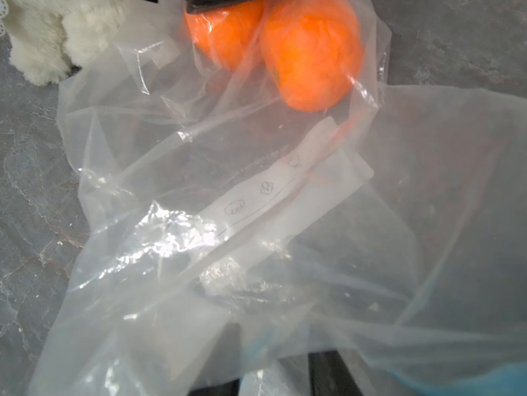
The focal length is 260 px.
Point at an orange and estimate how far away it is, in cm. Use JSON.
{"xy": [309, 29], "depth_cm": 15.0}
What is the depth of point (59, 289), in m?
0.187
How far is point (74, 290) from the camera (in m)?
0.184
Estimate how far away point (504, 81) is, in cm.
18.6
